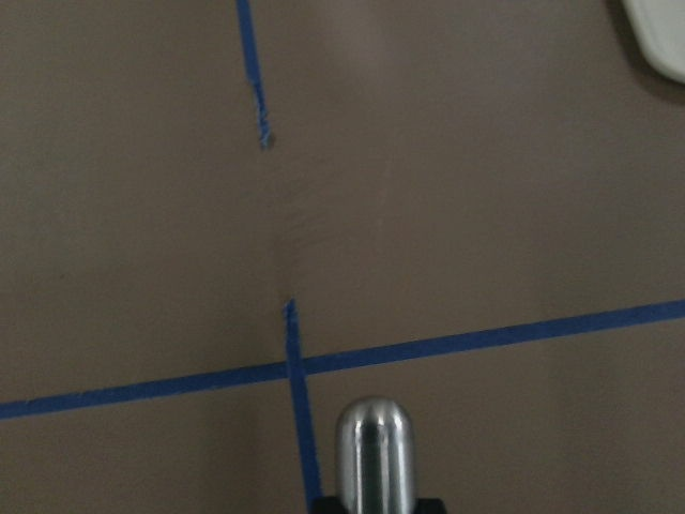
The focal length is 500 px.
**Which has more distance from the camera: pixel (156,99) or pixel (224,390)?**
Pixel (156,99)

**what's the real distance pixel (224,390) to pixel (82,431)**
8.8 centimeters

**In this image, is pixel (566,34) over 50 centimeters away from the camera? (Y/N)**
N

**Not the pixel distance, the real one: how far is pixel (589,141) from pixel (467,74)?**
8.9 centimeters

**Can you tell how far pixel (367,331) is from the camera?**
29.2 centimeters

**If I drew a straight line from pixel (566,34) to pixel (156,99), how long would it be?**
28.2 centimeters

